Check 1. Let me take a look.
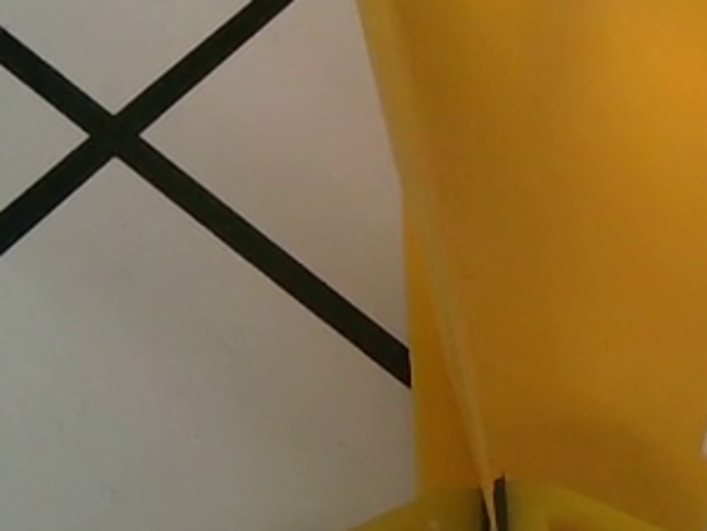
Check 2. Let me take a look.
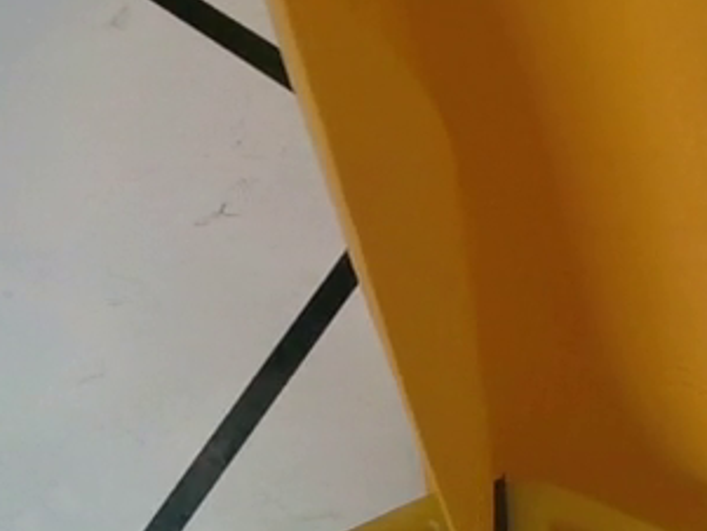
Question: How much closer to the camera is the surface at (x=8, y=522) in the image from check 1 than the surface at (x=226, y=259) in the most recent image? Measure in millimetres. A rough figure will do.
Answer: 20 mm.

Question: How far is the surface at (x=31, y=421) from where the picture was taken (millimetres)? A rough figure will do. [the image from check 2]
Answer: 124 mm.

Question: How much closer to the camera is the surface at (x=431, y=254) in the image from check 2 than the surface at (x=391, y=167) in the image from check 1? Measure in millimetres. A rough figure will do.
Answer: 25 mm.

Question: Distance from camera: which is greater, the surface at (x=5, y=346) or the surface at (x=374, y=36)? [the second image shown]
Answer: The surface at (x=5, y=346).

